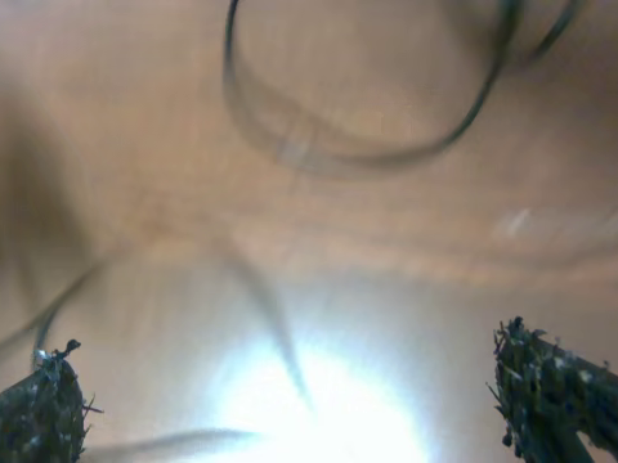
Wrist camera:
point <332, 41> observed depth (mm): 317
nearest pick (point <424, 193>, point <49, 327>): point <424, 193>
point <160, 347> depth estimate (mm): 334
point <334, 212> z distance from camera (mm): 308
